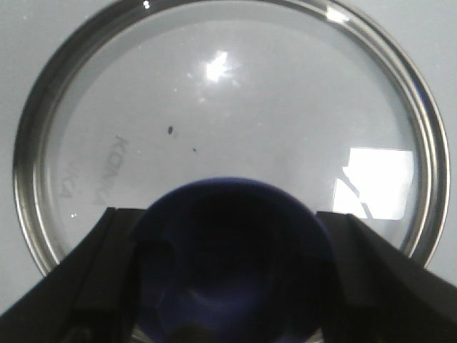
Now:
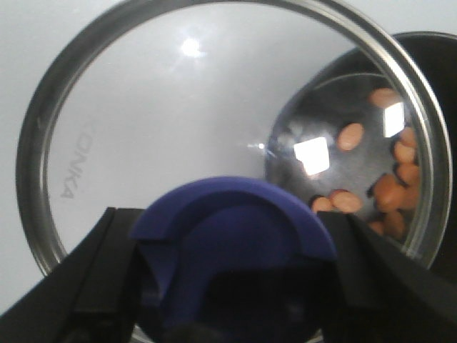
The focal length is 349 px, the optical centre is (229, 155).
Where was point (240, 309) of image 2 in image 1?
moved
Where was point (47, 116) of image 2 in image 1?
moved
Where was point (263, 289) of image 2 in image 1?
moved
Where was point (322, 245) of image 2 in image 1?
on the gripper
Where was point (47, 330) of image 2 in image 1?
on the gripper
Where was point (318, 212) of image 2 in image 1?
on the gripper
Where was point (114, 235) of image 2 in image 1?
on the gripper
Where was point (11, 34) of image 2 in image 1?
out of view
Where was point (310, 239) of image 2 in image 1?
on the gripper
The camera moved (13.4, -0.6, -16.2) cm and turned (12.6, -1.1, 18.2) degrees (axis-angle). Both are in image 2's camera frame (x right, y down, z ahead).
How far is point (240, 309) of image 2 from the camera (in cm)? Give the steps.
Same point in image 1: it moved, so can't triangulate
Estimated depth: about 9.8 cm
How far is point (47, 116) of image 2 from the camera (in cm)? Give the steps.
Same point in image 1: it moved, so can't triangulate
Estimated depth: about 15.8 cm
